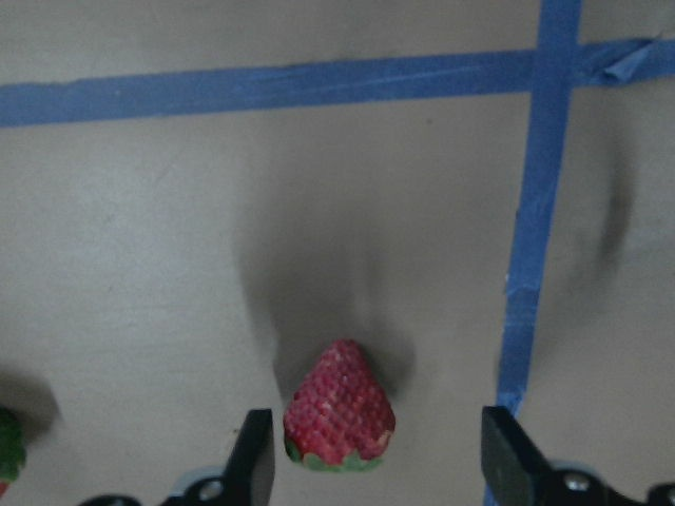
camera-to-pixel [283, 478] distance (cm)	17.4
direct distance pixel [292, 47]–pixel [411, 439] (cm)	13.0
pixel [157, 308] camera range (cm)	14.3
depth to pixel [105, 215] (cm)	13.0
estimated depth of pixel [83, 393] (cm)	15.4
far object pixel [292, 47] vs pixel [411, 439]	pixel [411, 439]
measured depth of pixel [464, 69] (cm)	11.9
